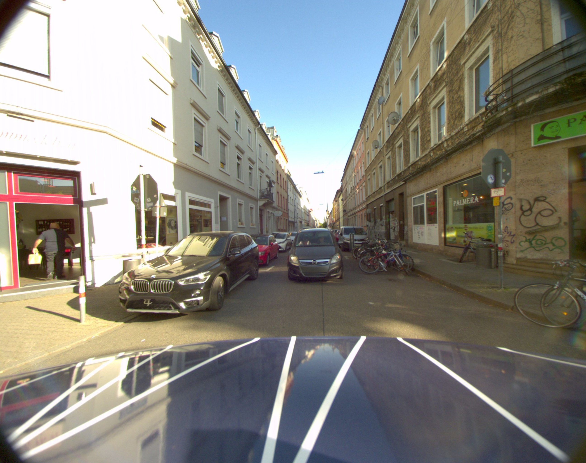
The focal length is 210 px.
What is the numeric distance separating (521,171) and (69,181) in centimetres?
1265

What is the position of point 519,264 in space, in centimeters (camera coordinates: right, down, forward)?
(643, 89, 588)

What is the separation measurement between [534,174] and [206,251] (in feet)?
30.7

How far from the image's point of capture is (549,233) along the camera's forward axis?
17.8 ft

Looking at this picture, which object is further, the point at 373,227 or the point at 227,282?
the point at 373,227

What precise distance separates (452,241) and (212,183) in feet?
40.8

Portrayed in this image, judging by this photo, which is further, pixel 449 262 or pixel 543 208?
pixel 449 262

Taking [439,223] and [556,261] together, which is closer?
[556,261]

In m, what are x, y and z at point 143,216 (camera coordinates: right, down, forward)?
(-3.61, -0.41, 4.93)

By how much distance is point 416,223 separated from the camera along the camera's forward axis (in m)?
12.4

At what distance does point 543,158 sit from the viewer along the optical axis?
18.0 feet

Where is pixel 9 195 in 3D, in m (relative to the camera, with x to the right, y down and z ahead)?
(-6.99, -0.93, 5.04)

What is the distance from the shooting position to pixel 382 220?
20356 mm

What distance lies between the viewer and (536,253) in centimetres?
565

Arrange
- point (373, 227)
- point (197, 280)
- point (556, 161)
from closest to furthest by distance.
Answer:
point (197, 280) < point (556, 161) < point (373, 227)

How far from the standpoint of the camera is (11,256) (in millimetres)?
5056

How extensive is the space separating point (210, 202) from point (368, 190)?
64.6 ft

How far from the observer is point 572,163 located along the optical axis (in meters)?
5.40

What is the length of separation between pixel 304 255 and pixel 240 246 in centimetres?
191

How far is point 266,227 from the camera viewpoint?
2278cm

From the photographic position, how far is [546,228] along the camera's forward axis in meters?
5.52

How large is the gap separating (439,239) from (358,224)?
23652mm

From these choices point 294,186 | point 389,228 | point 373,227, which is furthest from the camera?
point 294,186
